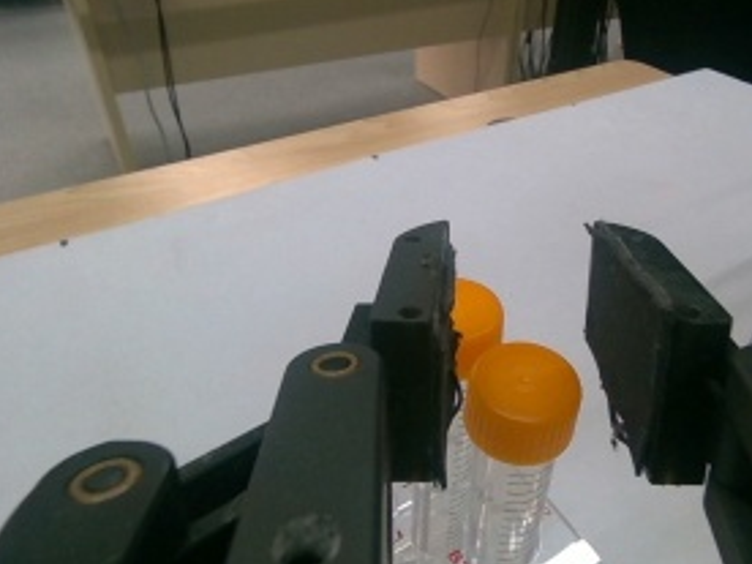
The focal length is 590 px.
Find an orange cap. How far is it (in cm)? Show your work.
Pixel: (521, 399)
Edge pixels: (470, 391), (575, 417)
Span in the image = √((575 − 470)² + (417 − 391)²) = 108 px
Physical span ≈ 1.9 cm
Distance = focal length × physical span ÷ span in the image = 590 × 1.9 ÷ 108 = 10.4 cm
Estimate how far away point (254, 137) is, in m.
1.948
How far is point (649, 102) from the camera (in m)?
0.543
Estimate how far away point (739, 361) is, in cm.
7.1
